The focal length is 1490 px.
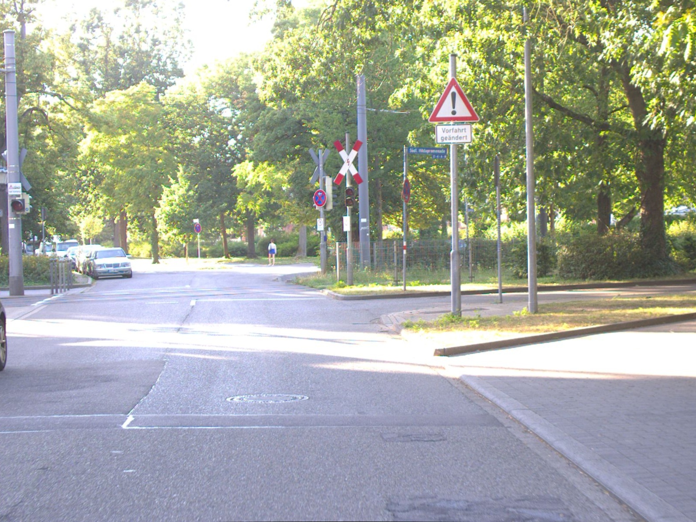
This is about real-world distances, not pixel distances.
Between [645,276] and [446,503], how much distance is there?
95.7 ft

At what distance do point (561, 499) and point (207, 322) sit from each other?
19.5m

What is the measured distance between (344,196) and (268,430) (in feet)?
128

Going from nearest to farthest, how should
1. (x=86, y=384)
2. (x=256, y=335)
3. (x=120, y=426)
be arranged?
(x=120, y=426) < (x=86, y=384) < (x=256, y=335)

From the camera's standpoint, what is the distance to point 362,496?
29.2 feet

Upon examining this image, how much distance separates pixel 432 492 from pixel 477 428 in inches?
120

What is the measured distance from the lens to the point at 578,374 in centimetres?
1594

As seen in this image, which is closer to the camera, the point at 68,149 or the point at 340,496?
the point at 340,496

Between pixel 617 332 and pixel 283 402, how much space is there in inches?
356

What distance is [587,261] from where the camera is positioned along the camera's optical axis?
3790cm

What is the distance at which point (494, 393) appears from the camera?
14567 mm

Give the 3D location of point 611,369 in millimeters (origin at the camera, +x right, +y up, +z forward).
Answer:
(2878, -1181, 16298)

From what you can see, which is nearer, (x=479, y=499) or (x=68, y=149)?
(x=479, y=499)

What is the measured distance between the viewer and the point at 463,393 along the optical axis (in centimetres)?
1491

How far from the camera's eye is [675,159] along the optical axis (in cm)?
3769

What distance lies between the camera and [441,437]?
37.4ft

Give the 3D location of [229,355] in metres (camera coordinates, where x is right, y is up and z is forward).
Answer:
(-1.56, -1.24, 19.71)

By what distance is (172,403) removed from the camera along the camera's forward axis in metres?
13.7

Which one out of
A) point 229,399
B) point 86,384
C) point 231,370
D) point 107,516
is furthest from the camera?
point 231,370

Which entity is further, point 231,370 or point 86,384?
point 231,370

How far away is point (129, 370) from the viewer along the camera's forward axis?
17.4 m

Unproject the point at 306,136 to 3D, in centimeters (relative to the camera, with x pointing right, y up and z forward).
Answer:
(-172, 510, 6163)

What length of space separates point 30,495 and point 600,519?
11.0 feet
